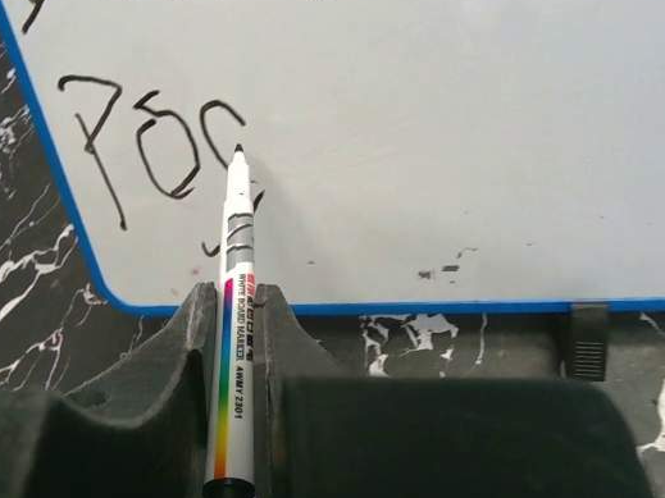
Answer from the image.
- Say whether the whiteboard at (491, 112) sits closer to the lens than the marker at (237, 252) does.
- Nope
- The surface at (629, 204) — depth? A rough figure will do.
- Roughly 0.21m from the viewpoint.
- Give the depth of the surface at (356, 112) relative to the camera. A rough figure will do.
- I'd say 0.21m.
